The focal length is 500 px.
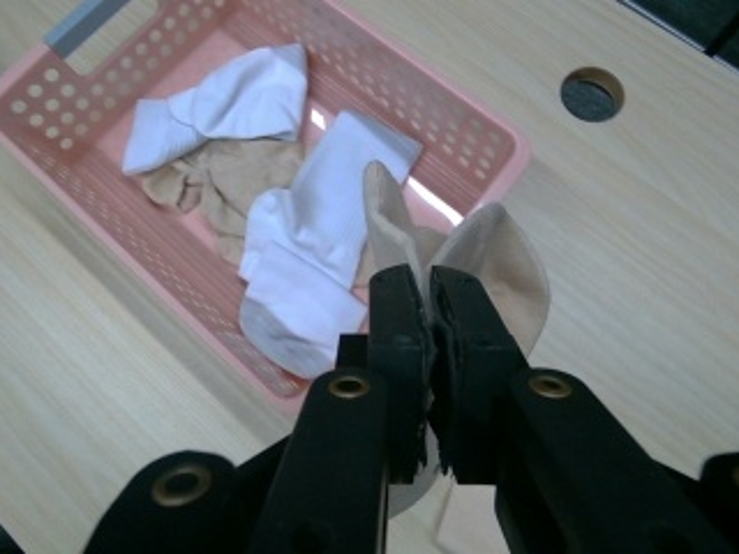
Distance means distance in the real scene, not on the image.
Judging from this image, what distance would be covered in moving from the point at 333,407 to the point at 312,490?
0.01m

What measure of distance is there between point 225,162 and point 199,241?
61mm

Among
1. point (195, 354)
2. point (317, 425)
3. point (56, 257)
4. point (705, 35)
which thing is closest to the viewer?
point (317, 425)

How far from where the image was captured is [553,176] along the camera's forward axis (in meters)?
0.37

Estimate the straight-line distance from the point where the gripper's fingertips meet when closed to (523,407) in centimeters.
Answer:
4.8

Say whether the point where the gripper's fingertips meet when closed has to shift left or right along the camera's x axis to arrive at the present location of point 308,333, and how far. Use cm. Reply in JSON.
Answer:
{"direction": "left", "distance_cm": 5.2}

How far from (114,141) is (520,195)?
1.050 feet

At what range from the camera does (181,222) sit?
380mm

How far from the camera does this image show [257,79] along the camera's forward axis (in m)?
0.38

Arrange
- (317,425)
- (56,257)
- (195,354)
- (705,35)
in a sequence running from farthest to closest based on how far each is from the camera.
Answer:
(705,35), (56,257), (195,354), (317,425)

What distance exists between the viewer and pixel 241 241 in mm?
361

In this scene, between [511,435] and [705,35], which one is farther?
[705,35]

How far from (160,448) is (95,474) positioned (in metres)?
0.05

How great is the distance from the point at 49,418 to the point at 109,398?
4.4 cm

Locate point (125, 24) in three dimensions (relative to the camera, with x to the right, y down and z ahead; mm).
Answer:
(-210, -219, 433)

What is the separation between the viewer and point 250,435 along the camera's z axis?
1.124ft

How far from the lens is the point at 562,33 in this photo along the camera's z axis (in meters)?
0.40

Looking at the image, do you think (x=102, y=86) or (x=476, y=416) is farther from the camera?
(x=102, y=86)

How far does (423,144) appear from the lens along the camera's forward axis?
376 mm

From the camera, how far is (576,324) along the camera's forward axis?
1.141ft

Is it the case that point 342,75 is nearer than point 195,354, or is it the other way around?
point 195,354

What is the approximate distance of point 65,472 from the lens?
1.131ft

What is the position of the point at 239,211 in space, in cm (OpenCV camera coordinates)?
(-9.3, -4.7, 35.9)

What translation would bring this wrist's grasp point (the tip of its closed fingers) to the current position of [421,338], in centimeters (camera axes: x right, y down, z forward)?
(-0.2, 0.4, -3.0)

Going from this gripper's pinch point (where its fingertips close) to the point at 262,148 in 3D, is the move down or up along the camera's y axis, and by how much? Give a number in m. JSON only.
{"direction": "up", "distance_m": 0.101}

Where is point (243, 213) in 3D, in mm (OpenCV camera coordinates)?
(-89, -45, 358)

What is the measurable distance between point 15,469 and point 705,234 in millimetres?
514
